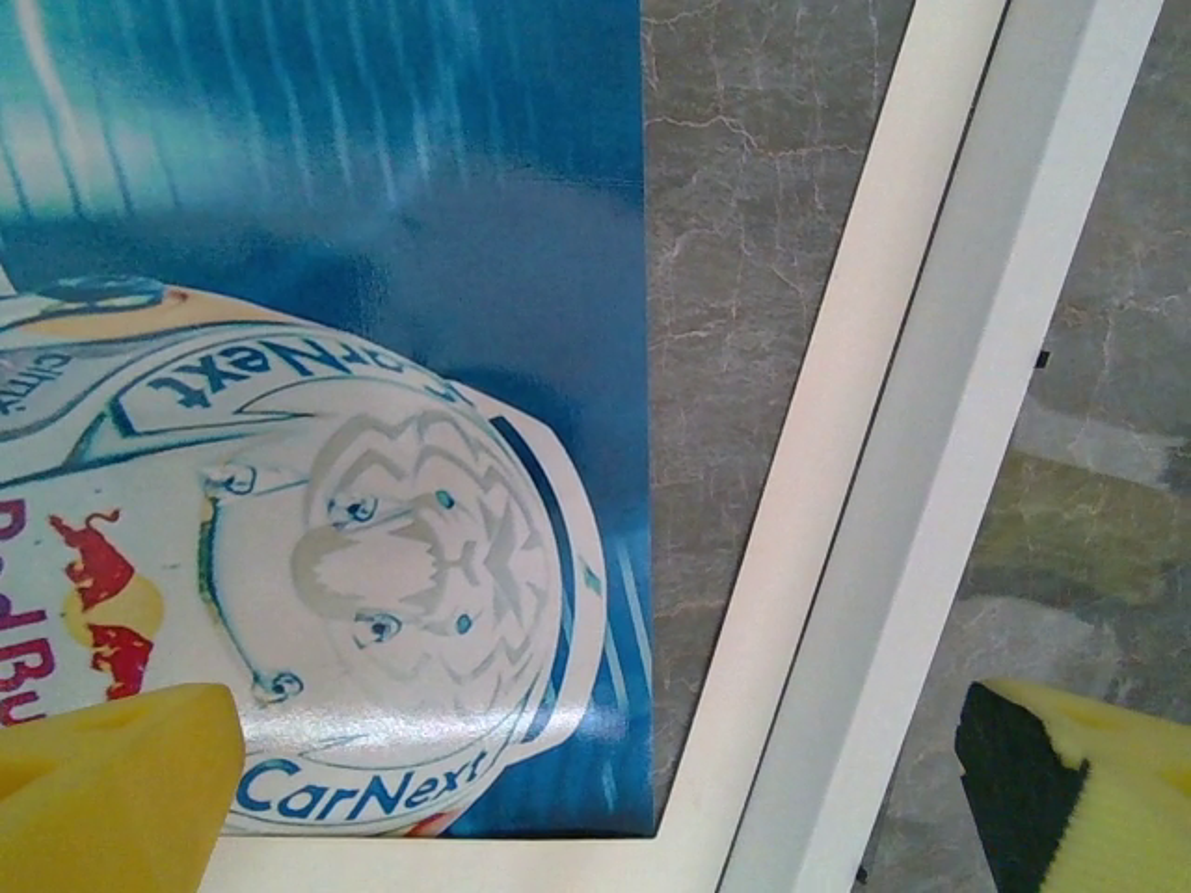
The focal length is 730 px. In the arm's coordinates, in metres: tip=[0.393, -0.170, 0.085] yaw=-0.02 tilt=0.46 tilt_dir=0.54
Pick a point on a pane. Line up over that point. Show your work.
Pane: at (1072, 603)
Where the gripper would land: (472, 550)
Offset right in the picture ≈ 0.187 m
Offset up in the picture ≈ -0.046 m
Picture right, in the arm's axes = (cos(yaw), sin(yaw)) = (cos(-0.02), sin(-0.02)) = (1.000, -0.020)
Picture up, in the arm's axes = (-sin(yaw), cos(yaw)) = (0.020, 1.000)
Move = offset right × picture right + offset up × picture up = 0.187 × (1.000, -0.020) + (-0.046) × (0.020, 1.000) = (0.186, -0.050) m
New position = tip + move = (0.393, -0.170) + (0.186, -0.050) = (0.579, -0.220) m
Length of the move = √(0.186² + (-0.050)²) = 0.193 m
Lined up before moving (within 0.02 m)? 0.193 ≥ 0.02, so no
